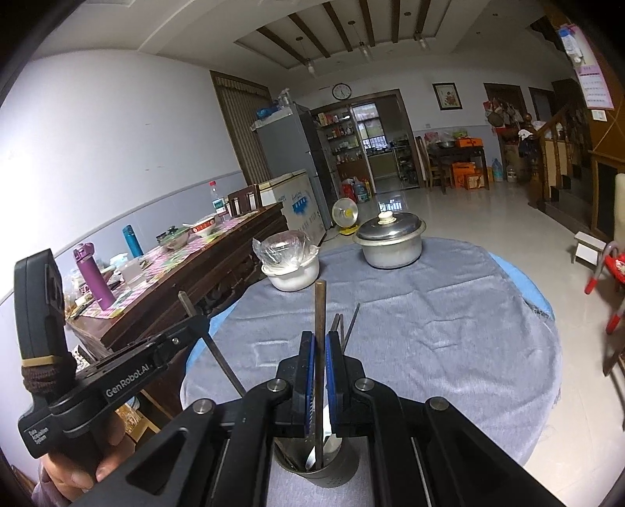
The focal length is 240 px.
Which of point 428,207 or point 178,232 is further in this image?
point 428,207

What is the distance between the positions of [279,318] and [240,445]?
57.0cm

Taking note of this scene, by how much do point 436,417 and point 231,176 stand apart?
2747 mm

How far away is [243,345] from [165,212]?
5.063 ft

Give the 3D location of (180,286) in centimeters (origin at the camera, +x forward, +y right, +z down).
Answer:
(58.9, -37.8, 3.2)

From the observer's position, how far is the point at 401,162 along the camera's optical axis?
14.519 ft

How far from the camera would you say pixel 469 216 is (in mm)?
2320

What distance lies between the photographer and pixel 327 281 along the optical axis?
2.337 ft

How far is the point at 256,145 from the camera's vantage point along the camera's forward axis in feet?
9.291

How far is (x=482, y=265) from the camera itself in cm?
52.9

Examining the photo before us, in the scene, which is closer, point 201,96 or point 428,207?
point 201,96

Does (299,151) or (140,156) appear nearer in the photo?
(140,156)

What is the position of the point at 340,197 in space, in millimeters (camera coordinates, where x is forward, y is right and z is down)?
(3888, 398, -1316)

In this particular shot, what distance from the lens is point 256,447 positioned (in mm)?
52

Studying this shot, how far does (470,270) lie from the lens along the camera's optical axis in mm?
532

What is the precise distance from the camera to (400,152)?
4301 millimetres

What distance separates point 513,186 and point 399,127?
250.1 centimetres
